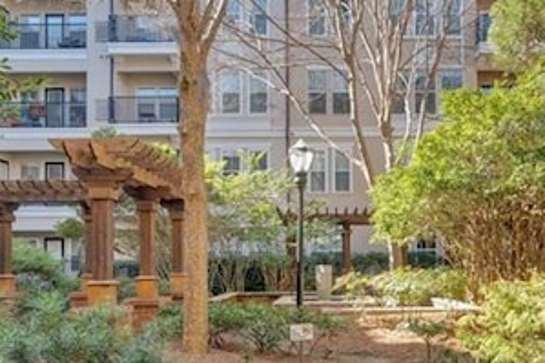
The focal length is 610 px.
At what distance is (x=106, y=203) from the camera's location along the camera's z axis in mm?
9934

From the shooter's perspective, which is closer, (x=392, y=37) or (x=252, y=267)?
(x=392, y=37)

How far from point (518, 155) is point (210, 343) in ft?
17.5

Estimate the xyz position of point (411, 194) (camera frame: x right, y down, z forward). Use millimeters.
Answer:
(2120, 201, 9182)

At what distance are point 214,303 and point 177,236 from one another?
372 centimetres

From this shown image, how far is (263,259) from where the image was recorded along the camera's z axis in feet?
57.2

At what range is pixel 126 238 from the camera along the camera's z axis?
18732mm

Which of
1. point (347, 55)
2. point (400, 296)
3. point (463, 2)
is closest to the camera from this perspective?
point (400, 296)

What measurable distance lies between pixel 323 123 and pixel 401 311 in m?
12.4

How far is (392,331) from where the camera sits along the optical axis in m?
10.6

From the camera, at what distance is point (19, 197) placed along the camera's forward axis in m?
14.4

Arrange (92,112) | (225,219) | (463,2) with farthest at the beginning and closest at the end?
(92,112) > (463,2) > (225,219)

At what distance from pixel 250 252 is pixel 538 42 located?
11651 mm

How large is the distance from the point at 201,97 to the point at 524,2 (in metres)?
4.27

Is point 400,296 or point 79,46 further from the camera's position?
point 79,46

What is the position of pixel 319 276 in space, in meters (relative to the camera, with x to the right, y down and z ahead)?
(1.37, 2.71, 17.16)

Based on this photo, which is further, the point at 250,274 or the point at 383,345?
the point at 250,274

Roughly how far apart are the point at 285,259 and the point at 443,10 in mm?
7802

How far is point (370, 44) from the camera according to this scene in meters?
15.4

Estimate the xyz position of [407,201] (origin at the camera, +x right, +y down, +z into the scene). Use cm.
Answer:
(210, 32, 932)

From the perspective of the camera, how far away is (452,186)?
8.65 meters

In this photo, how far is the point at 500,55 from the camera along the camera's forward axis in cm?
817

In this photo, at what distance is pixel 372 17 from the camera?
16.1 meters
